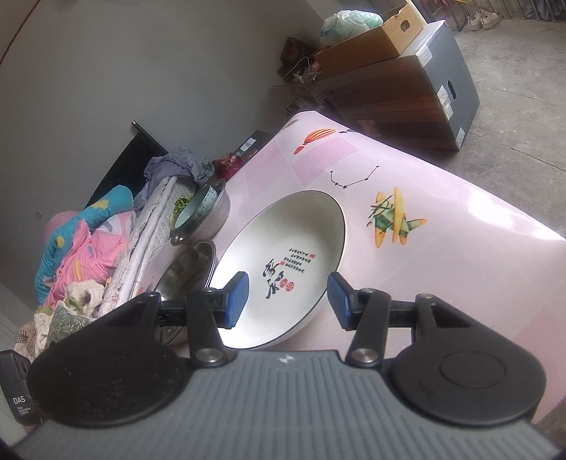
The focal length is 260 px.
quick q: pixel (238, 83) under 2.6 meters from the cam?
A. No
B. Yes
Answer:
B
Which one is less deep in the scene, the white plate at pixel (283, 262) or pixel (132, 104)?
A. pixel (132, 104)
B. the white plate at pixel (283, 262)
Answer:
B
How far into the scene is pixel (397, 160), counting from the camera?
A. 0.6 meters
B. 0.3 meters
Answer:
B
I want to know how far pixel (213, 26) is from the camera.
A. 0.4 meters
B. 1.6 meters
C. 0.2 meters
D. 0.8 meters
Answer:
B
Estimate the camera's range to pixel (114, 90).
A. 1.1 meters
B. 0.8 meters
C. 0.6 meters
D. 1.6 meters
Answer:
D
